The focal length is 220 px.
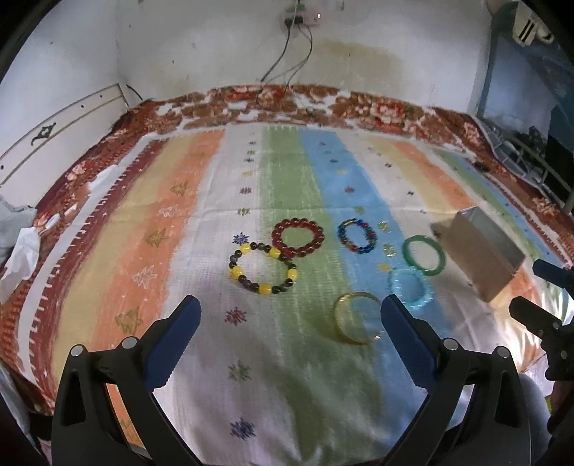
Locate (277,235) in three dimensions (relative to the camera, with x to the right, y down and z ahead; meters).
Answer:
(-0.018, -0.002, 0.306)

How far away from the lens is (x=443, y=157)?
24.55 inches

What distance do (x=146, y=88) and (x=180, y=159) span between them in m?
0.87

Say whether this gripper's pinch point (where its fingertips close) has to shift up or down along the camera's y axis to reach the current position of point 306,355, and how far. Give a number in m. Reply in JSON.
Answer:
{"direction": "down", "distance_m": 0.079}

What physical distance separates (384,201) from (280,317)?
0.29 metres

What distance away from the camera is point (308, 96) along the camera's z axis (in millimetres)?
846

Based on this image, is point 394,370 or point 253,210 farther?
point 253,210

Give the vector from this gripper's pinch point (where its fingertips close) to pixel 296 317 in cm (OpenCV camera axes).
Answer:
(0.7, 4.9, 9.0)

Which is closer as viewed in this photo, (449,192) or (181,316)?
(181,316)

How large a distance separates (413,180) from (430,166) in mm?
168

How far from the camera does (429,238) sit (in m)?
0.32

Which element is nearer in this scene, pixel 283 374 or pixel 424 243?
pixel 283 374

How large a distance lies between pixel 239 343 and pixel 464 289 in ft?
1.02

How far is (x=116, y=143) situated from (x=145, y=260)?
64.6 cm

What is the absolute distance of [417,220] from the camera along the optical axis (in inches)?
13.88

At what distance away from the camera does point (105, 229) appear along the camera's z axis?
0.964 ft

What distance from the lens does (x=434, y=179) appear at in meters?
0.48

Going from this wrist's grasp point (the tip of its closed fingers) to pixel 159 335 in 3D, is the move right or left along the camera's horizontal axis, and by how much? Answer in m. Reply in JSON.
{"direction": "left", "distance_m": 0.051}

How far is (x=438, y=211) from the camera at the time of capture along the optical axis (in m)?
0.38

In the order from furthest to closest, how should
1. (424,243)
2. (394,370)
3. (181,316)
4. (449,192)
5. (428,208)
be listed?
(449,192), (428,208), (424,243), (394,370), (181,316)

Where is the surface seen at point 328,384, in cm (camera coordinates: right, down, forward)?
(3.5, 13.6, 16.8)

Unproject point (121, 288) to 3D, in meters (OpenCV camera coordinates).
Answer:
(-0.220, 0.067, 0.218)

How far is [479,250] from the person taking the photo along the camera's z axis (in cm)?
24.0

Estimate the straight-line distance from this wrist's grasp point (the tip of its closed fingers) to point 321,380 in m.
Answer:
0.11

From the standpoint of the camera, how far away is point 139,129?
63.8 centimetres

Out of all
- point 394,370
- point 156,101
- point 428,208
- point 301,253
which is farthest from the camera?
point 156,101

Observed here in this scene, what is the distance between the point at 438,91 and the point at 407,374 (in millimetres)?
1392
